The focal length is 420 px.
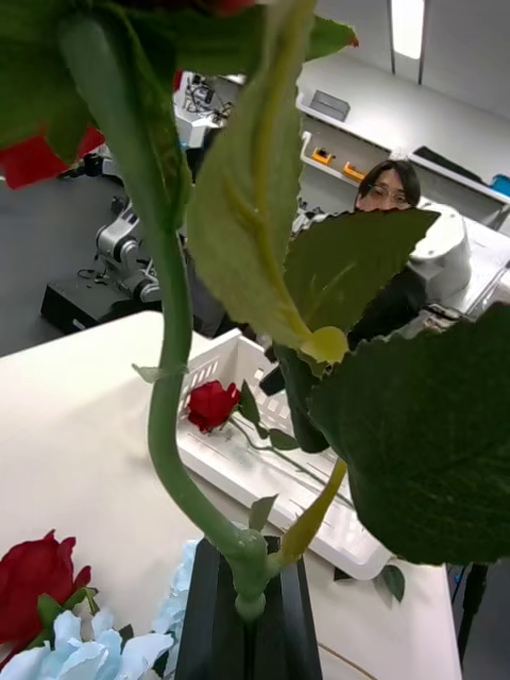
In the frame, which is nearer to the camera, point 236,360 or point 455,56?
point 236,360

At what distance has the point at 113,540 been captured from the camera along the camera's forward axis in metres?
0.438

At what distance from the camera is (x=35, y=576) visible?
12.27 inches

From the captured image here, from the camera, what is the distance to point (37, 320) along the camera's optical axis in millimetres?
2194

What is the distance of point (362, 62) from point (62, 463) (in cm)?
562.6

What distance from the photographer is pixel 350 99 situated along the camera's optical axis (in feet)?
16.044

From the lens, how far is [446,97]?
4.646 metres

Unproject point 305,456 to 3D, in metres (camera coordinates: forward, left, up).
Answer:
(0.709, -0.090, -0.198)

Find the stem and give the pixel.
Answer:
[171, 350]

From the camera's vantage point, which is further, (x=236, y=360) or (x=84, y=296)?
(x=84, y=296)

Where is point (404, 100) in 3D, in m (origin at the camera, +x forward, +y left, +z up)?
(4.757, -1.747, 2.770)

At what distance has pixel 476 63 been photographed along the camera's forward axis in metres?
4.009

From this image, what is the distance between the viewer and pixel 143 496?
507 millimetres

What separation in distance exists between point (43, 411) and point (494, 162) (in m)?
5.592

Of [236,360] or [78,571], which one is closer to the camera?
[78,571]

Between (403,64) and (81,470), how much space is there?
540.2 centimetres

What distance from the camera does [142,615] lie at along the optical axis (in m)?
0.385

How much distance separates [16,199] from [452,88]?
4.654 meters
